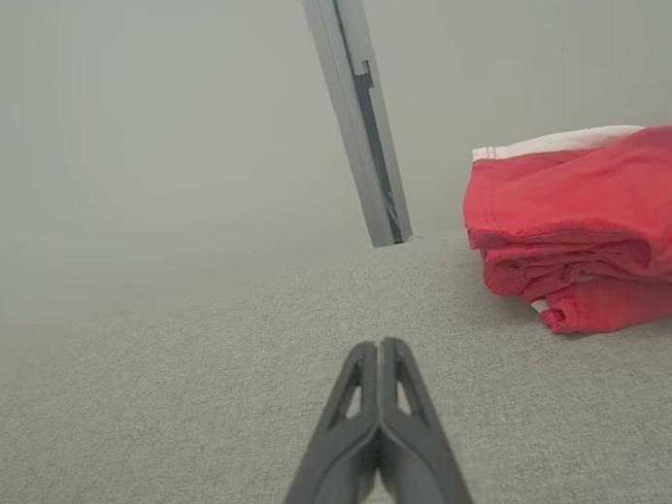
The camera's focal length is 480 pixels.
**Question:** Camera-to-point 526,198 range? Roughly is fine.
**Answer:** Roughly 11 inches

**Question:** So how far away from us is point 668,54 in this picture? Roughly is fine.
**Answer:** Roughly 24 inches

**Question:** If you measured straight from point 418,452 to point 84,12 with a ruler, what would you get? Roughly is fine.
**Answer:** Roughly 31 inches

